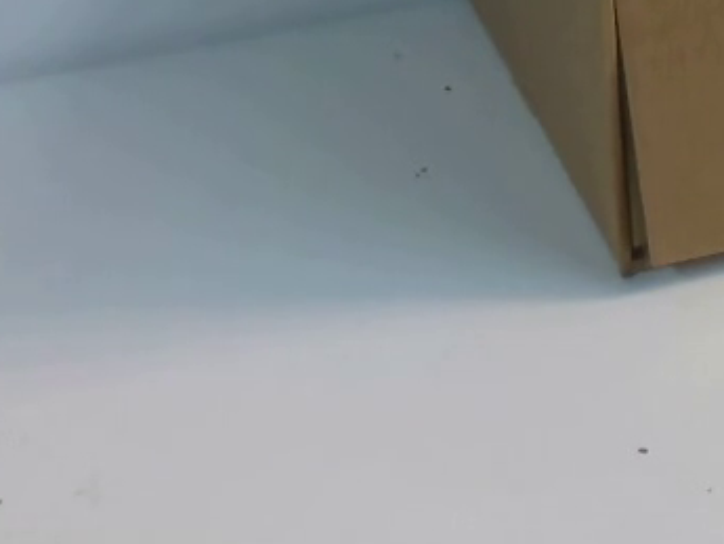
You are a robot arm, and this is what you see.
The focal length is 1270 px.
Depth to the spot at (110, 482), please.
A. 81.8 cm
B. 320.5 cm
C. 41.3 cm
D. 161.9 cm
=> C
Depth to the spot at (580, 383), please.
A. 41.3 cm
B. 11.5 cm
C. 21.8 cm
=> A
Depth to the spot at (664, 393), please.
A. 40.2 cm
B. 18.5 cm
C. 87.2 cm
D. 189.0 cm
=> A
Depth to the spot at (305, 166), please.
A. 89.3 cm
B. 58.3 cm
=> B
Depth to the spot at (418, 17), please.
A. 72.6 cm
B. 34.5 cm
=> A
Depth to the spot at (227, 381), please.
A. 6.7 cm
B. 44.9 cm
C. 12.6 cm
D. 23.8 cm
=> B
